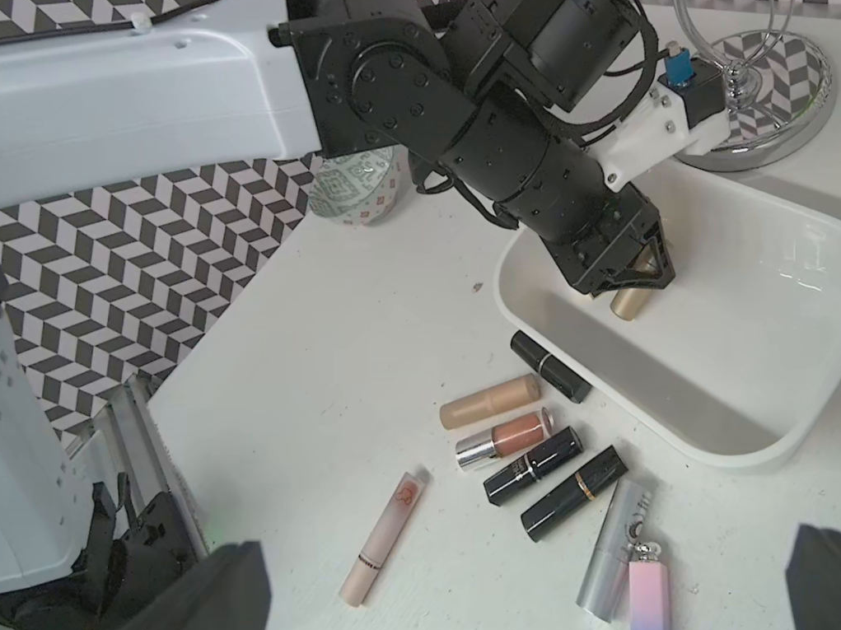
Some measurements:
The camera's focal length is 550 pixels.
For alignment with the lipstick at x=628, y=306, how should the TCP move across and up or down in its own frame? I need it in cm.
right: 10.3, then down: 14.3
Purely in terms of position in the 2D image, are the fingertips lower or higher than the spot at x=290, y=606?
higher
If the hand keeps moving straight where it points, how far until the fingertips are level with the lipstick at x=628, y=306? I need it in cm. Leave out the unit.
29.6
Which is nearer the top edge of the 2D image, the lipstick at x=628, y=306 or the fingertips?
the lipstick at x=628, y=306
